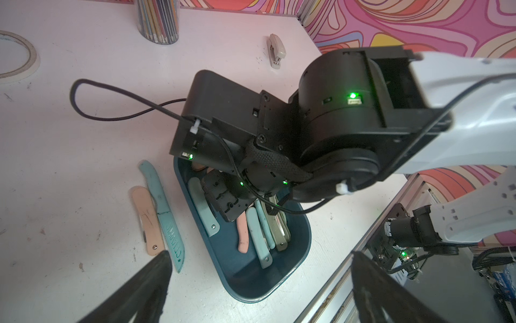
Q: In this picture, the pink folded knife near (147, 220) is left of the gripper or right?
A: Left.
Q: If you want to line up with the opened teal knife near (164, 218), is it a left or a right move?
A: The answer is left.
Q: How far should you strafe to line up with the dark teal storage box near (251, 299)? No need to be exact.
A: Probably 1 cm to the left.
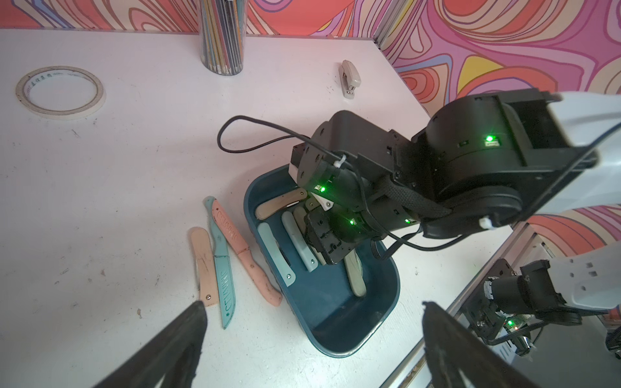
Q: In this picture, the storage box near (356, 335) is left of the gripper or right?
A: Right.
